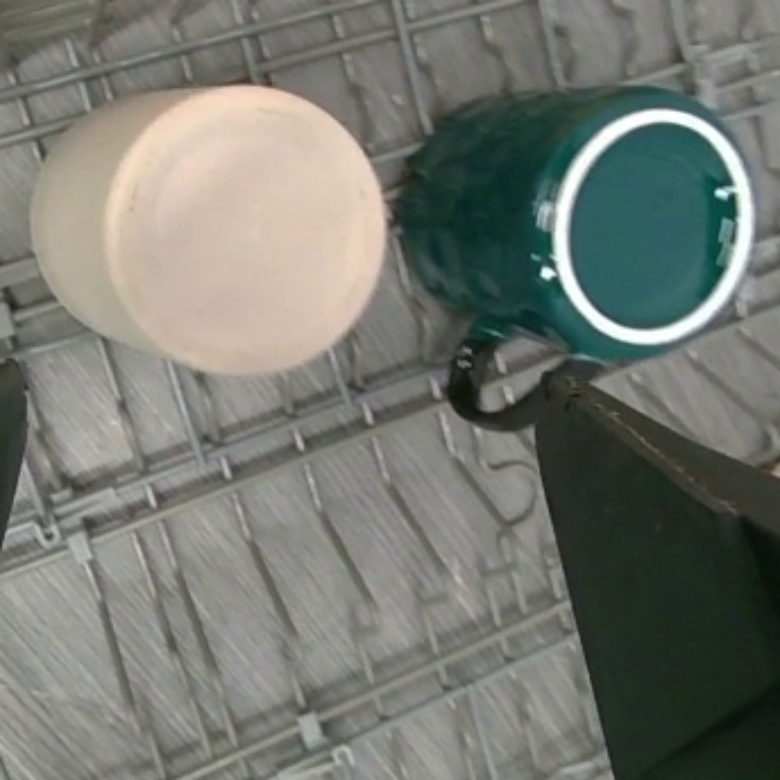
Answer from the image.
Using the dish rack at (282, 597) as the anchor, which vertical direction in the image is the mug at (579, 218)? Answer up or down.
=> up
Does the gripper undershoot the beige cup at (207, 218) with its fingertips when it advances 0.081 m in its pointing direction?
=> No.
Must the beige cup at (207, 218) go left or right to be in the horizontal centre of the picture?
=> right
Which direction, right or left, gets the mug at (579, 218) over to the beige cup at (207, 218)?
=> left
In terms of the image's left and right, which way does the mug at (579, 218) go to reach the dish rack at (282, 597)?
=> left
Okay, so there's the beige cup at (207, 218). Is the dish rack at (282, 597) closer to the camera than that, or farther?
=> farther
